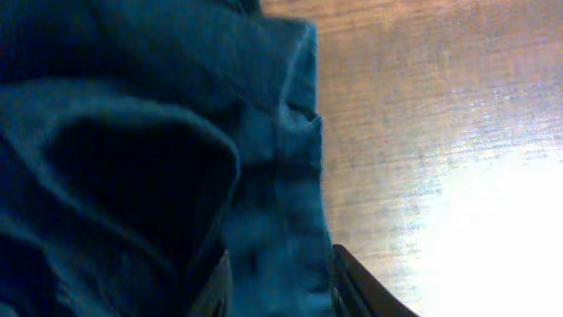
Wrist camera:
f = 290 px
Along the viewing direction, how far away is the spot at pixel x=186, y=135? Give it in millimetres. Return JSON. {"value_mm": 91}
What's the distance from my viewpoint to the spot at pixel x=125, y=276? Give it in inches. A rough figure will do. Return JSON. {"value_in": 4}
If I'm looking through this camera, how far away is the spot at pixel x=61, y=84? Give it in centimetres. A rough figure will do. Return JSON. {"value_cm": 9}
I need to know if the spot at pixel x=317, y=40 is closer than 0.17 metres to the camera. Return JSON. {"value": true}
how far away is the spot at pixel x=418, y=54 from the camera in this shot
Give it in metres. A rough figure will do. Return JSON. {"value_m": 0.09}
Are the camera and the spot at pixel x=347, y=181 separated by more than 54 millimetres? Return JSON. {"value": true}
